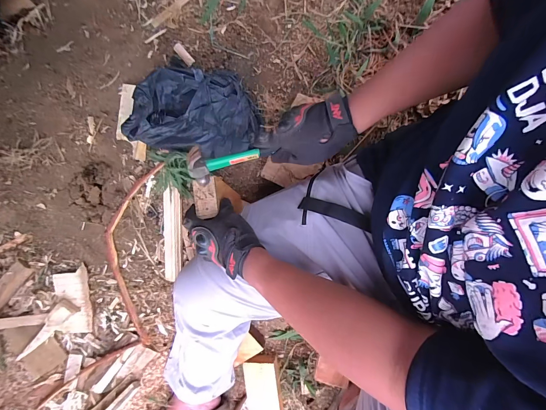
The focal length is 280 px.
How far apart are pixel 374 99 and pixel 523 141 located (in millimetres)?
215

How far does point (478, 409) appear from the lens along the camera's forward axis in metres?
0.208

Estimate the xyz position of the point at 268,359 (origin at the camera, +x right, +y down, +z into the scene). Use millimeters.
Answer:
(-12, 433, 786)

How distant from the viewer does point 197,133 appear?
616 millimetres

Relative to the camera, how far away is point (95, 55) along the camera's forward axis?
0.661m

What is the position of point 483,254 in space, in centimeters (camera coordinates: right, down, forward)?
(16.2, 3.8, 21.6)

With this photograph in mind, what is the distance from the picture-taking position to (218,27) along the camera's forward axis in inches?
24.86

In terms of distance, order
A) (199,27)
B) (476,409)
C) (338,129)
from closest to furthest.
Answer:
(476,409) < (338,129) < (199,27)

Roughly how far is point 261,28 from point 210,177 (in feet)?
1.214

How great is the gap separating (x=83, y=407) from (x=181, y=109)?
2.581ft

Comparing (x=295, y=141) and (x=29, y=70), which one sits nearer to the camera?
(x=295, y=141)

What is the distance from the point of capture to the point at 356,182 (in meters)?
0.440

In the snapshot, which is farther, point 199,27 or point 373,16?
point 199,27

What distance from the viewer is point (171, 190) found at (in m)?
0.665

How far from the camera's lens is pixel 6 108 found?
0.658m

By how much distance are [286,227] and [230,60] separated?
0.434 meters

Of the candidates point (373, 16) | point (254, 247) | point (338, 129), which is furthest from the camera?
point (373, 16)

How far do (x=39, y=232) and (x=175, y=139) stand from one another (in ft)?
1.374

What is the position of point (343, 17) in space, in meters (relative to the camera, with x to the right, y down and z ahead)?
(0.148, -0.393, 0.587)

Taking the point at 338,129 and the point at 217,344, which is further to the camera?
the point at 217,344

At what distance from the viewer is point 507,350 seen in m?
0.194

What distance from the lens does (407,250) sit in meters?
0.294

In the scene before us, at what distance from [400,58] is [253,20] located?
0.390m
